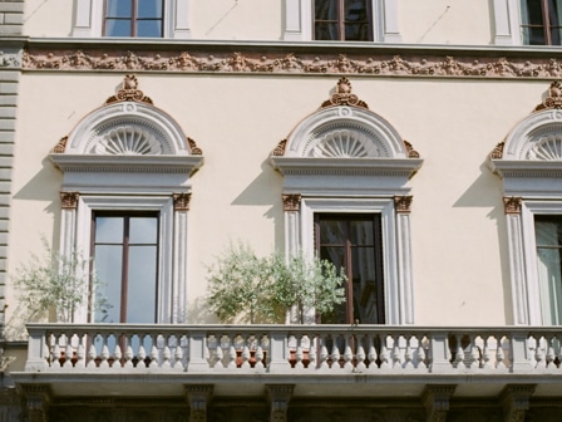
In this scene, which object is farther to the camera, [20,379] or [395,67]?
[395,67]

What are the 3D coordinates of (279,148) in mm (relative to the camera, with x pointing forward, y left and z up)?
(21953, 32, 1045)

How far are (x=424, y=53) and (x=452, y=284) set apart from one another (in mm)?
4235

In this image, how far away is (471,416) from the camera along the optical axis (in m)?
20.5

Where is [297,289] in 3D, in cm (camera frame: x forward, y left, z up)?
(2063, -27, -124)

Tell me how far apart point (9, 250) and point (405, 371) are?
6727 millimetres

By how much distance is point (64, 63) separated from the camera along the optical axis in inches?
886

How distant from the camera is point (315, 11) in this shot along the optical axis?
76.3 ft

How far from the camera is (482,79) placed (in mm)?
22827

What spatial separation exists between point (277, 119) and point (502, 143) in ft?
12.7

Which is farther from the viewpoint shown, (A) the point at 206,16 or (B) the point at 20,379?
(A) the point at 206,16

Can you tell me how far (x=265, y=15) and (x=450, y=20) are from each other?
3320 mm

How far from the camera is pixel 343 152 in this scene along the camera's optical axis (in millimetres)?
22173

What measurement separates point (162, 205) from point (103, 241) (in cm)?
115

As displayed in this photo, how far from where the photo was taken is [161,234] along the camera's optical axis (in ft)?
70.5

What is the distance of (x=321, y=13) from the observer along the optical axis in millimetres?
23293

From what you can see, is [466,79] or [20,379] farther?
[466,79]

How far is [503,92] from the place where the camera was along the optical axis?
22.8m

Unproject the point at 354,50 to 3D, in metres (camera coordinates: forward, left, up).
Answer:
(22.75, -1.28, 2.80)

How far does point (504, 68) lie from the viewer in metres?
22.9

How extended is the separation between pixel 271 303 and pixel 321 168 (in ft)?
8.43
